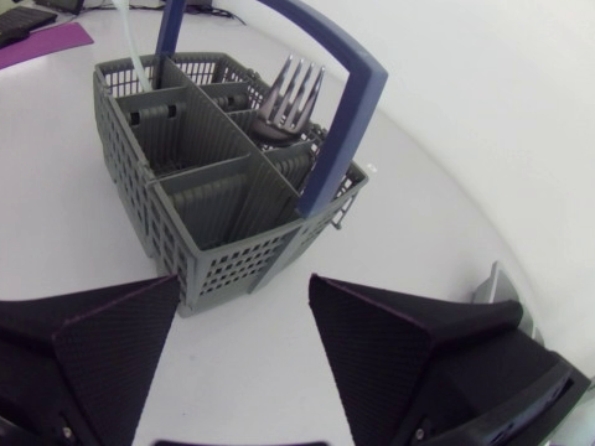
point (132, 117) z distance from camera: 195 mm.
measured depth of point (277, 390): 202 mm.
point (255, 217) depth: 202 mm.
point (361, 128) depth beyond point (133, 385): 57 mm.
